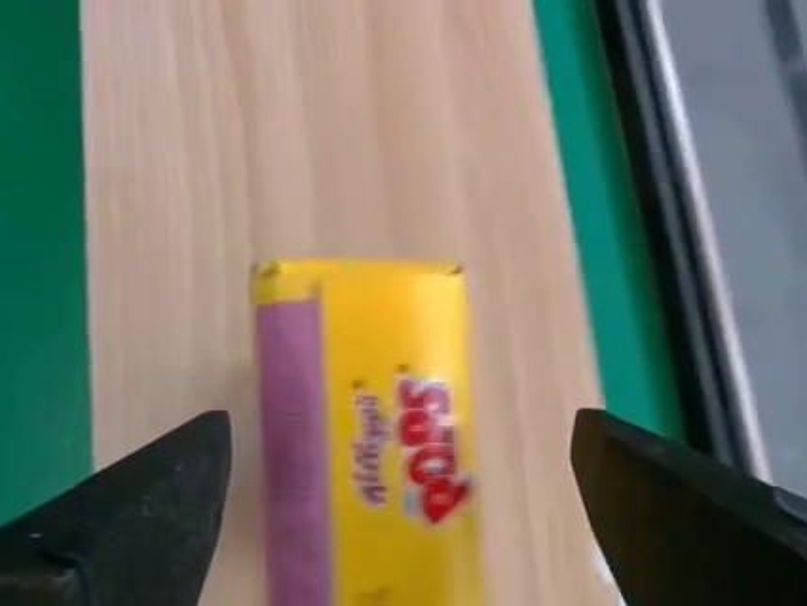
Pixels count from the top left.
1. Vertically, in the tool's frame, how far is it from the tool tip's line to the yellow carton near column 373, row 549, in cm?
1.2 centimeters down
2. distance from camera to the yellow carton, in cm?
about 10.1 centimeters
